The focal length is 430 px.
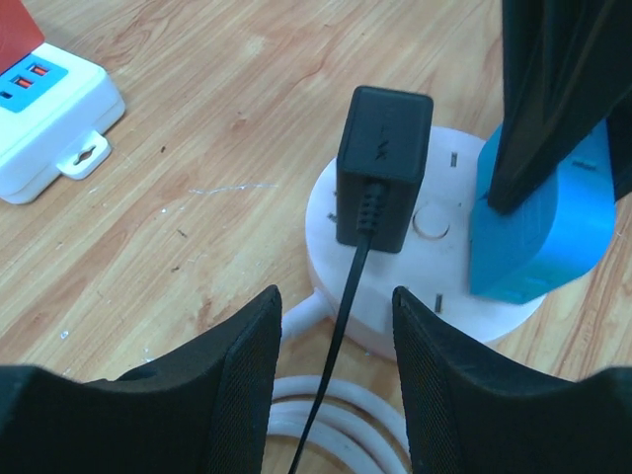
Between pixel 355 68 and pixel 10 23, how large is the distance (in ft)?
0.58

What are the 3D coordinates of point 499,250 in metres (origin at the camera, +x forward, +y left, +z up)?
(0.130, -0.057, -0.004)

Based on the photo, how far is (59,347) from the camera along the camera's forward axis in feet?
0.60

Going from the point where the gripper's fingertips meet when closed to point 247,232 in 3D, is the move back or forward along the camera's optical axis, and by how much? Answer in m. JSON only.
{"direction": "forward", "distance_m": 0.055}

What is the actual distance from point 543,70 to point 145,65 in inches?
9.34

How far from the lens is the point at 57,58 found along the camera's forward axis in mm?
226

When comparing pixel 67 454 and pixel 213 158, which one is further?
pixel 213 158

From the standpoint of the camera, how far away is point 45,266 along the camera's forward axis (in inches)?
7.93

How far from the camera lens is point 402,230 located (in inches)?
5.56

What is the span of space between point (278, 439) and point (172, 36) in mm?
249

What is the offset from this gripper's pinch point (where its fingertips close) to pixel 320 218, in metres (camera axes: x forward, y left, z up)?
(0.021, 0.005, 0.027)

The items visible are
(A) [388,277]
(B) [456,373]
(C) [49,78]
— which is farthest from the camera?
(C) [49,78]

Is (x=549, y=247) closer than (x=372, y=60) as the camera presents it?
Yes

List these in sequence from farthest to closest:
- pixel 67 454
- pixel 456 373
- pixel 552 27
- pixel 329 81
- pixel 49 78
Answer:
1. pixel 329 81
2. pixel 49 78
3. pixel 552 27
4. pixel 456 373
5. pixel 67 454

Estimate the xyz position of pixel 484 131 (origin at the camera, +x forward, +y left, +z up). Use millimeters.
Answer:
(227, -91, 57)

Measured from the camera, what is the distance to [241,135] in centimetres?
23.4

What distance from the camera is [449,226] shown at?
16.1cm

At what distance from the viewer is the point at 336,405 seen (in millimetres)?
164

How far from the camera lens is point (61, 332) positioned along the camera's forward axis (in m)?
0.19

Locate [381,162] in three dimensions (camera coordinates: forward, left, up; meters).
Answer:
(0.121, -0.019, 0.021)

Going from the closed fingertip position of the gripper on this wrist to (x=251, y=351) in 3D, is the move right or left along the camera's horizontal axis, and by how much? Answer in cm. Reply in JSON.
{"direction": "left", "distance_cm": 2.2}

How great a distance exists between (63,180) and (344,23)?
0.19 metres

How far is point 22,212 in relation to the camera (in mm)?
217

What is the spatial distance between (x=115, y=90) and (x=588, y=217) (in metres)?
0.23

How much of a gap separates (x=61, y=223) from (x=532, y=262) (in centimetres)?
20.8

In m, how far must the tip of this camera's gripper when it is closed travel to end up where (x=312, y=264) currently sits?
0.02
